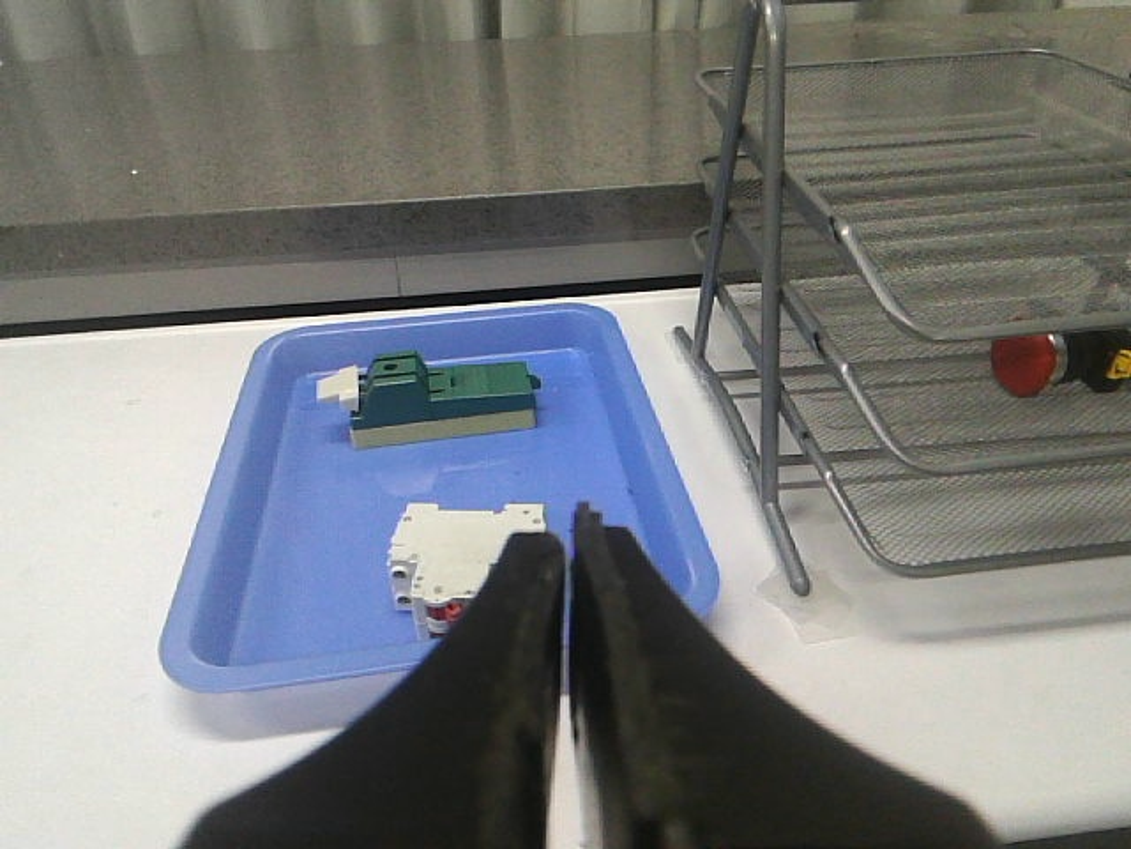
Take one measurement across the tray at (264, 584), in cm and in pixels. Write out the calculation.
Physical size ≈ 25.8 cm
Edges: (199, 520), (670, 452)
Size in pixels = √((670 - 199)² + (520 - 452)²) = 476 px
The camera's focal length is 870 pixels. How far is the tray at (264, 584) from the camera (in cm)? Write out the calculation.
Depth = focal length × physical size / size in pixels = 870 × 25.8 / 476 = 47.2 cm
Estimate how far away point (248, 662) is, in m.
0.416
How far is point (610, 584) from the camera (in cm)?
9.4
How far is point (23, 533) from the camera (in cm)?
50.5
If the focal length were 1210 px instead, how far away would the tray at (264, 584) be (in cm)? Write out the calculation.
Depth = focal length × physical size / size in pixels = 1210 × 25.8 / 476 = 65.6 cm
